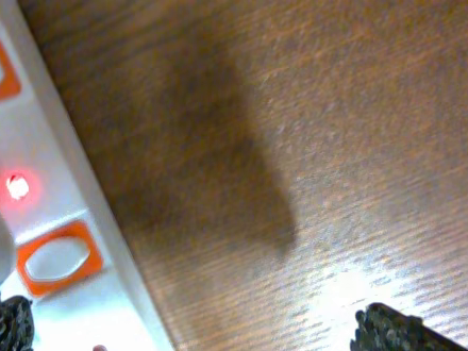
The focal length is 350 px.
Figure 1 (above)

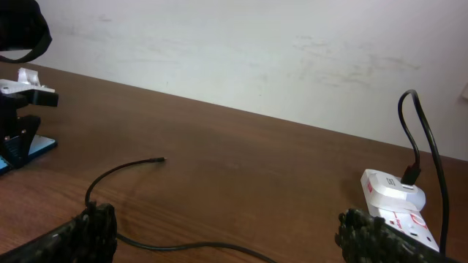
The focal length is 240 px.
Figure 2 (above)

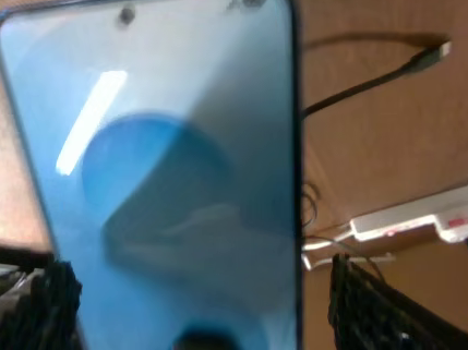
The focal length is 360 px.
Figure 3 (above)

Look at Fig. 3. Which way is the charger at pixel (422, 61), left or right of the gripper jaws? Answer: right
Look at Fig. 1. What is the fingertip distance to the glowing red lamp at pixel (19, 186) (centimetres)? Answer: 6.1 cm
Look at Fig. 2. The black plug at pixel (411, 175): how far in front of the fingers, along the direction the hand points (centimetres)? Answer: 20.4 cm
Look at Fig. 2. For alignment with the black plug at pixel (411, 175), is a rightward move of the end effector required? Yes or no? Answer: yes
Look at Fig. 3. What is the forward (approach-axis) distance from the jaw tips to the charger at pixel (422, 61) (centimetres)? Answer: 14.9 cm
